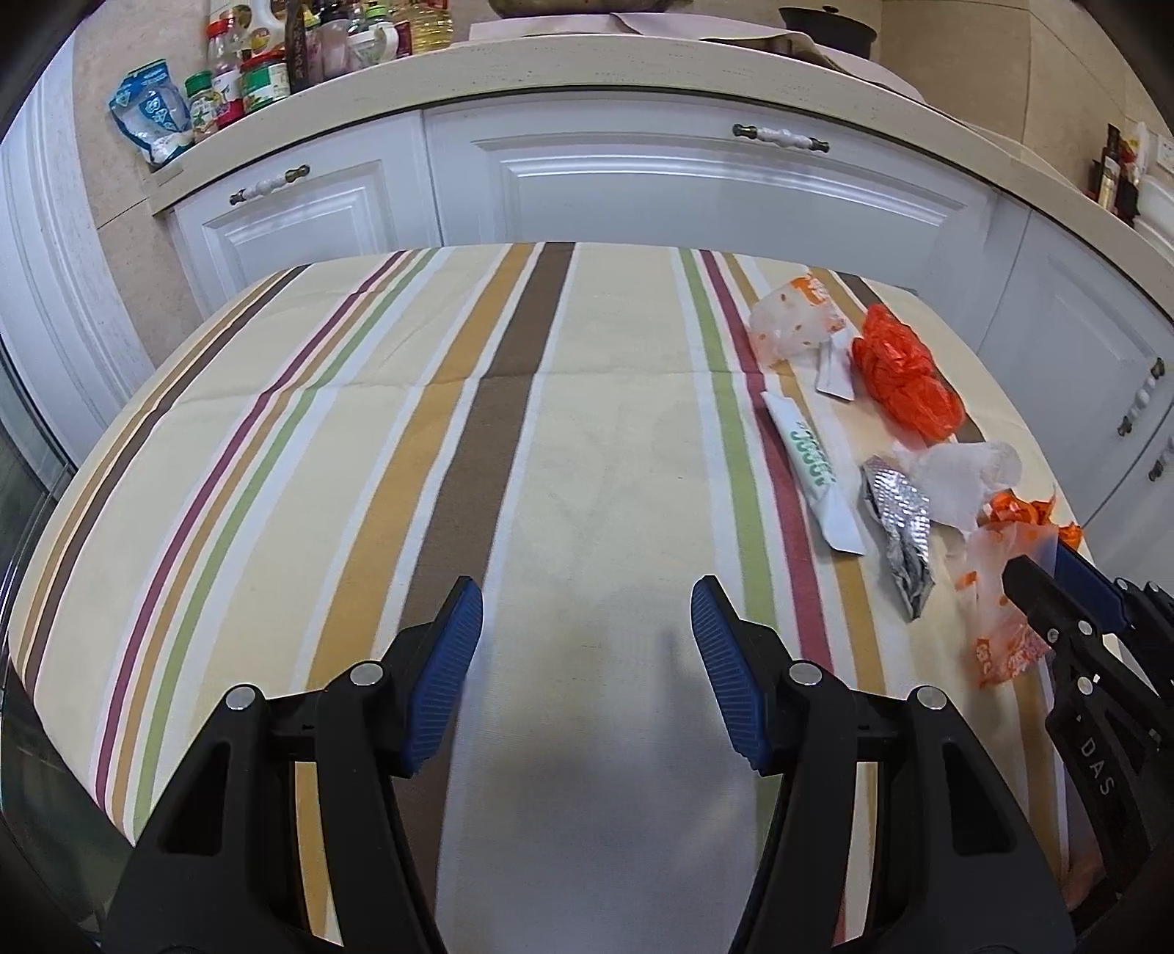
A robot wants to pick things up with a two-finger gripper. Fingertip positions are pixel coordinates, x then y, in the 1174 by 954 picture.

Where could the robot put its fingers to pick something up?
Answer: [[773, 476], [838, 468]]

